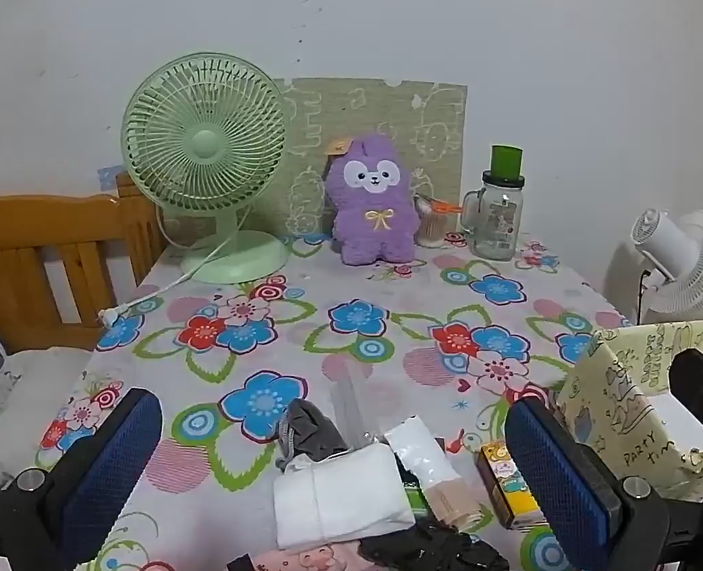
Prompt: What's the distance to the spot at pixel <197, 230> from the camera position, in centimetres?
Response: 73.3 centimetres.

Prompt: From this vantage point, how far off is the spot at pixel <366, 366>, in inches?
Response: 16.9 inches.

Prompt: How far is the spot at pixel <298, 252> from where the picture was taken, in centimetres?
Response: 69.0 centimetres.

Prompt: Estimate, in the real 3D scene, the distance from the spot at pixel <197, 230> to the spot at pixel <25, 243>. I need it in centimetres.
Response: 37.8 centimetres.

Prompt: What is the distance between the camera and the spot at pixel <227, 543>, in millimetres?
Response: 242 millimetres.

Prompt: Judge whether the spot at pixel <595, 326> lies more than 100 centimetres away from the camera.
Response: No.

